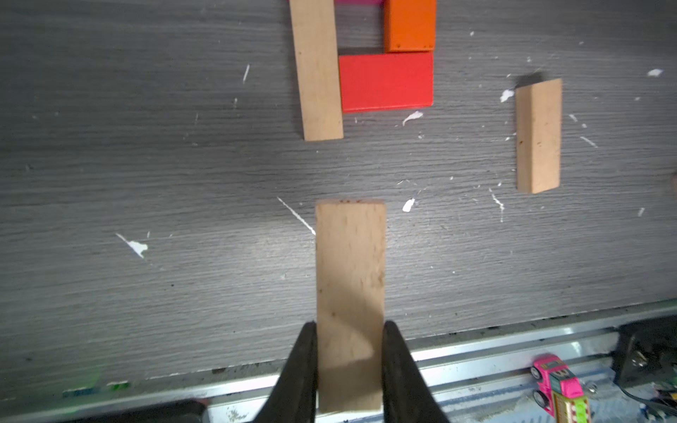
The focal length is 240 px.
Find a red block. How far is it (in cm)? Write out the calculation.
Pixel: (384, 81)
Opposite edges: (340, 84), (432, 80)
Apparent span = √((432 − 340)² + (84 − 80)²) = 92 px
True span ≈ 6.0 cm
Distance from the camera = focal length × true span / apparent span = 240 × 6.0 / 92 = 15.7 cm
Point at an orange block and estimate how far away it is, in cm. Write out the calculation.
Pixel: (407, 15)
Opposite edges: (384, 26), (435, 26)
Apparent span = 435 − 384 = 51 px
True span ≈ 3.1 cm
Distance from the camera = focal length × true span / apparent span = 240 × 3.1 / 51 = 14.6 cm
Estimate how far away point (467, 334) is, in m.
0.222
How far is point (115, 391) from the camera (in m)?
0.172
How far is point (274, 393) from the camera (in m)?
0.061
